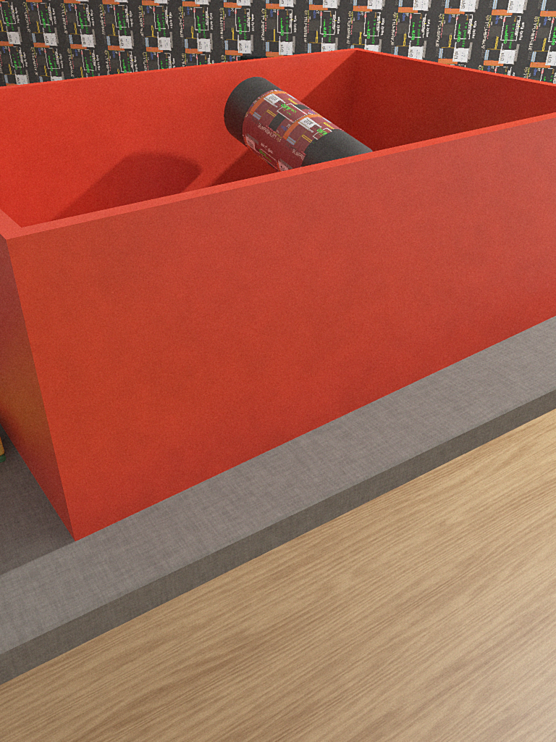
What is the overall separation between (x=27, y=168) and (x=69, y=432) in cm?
40.9

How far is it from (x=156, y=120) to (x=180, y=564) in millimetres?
534

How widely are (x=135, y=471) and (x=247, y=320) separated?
0.130 metres

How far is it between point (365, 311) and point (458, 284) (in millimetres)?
114

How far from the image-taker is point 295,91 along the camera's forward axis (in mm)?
866

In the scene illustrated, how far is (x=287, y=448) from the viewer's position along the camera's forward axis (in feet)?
1.789

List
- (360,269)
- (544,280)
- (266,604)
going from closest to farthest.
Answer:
(360,269) → (544,280) → (266,604)

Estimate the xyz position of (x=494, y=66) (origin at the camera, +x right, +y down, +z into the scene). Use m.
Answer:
(1.028, -1.449, 3.187)

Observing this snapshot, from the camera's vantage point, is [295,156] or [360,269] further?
[295,156]

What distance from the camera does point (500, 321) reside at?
0.671m

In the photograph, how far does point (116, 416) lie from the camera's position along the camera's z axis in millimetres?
433

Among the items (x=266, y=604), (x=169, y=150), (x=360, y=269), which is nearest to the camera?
(x=360, y=269)

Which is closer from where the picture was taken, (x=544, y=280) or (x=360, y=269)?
(x=360, y=269)

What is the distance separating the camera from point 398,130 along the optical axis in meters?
0.880

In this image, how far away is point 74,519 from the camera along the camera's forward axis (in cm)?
45.1

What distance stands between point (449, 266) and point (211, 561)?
317 millimetres

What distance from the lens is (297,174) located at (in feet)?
1.422

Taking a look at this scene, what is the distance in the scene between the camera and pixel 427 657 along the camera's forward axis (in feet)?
4.213

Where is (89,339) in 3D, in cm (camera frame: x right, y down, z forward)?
(-11.1, -1.9, 39.5)

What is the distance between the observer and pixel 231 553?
46.7 cm

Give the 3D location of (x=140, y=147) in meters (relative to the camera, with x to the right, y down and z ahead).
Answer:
(-0.159, -0.258, 0.773)

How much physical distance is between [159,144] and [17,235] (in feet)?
1.584
